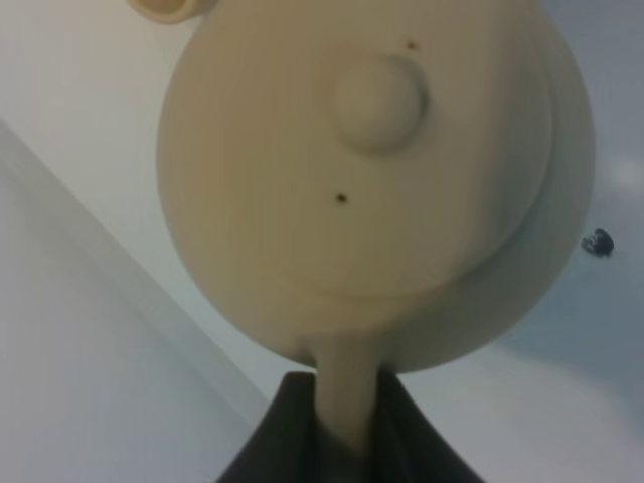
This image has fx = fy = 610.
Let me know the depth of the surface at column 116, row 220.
Its depth is about 397 mm.
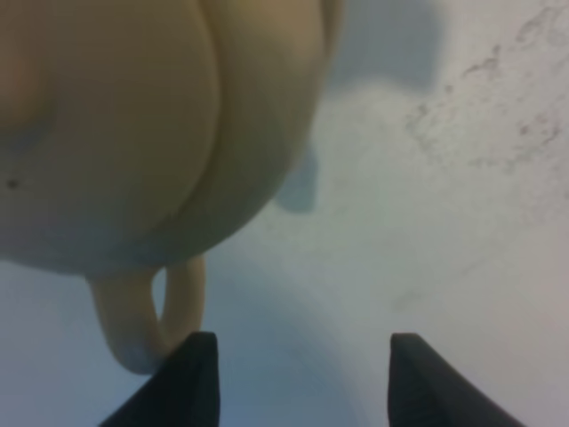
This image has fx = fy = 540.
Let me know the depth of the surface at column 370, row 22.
Its depth is about 145 mm.
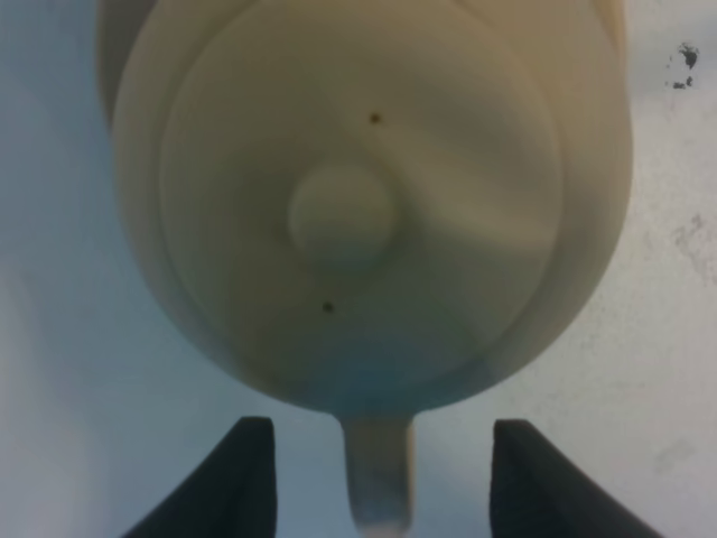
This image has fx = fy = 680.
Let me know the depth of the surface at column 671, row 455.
Its depth is about 200 mm.
